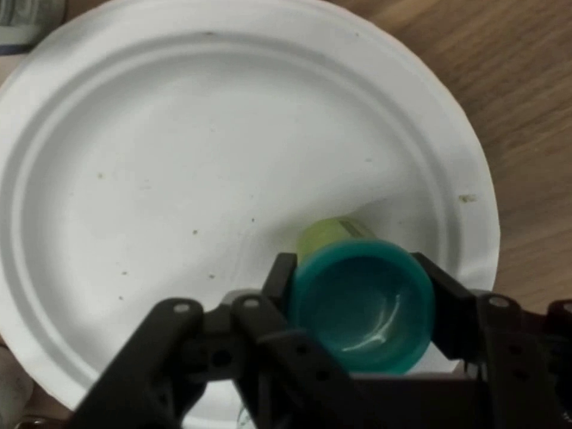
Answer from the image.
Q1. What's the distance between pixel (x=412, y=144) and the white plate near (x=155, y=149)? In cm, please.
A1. 10.1cm.

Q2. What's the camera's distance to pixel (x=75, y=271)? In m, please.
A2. 0.195m.

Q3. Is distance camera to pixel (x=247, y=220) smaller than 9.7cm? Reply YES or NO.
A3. NO.

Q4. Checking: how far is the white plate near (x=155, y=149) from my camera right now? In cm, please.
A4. 17.8cm.

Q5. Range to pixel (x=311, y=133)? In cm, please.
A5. 17.6cm.

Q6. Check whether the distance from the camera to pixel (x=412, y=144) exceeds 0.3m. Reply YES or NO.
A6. NO.

